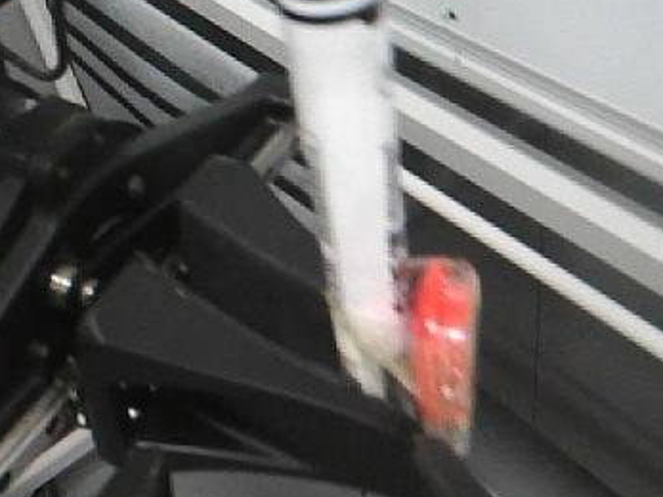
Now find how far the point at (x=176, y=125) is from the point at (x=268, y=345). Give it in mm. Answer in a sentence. In the real scene, the point at (x=268, y=345) and the point at (x=176, y=125) are separated by 69mm, point to point.
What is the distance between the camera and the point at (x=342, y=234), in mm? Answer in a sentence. In camera coordinates, the point at (x=342, y=234) has a depth of 149mm.
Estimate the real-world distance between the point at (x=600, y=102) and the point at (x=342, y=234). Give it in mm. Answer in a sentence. Going straight from the point at (x=600, y=102) to the point at (x=342, y=234) covers 226mm.
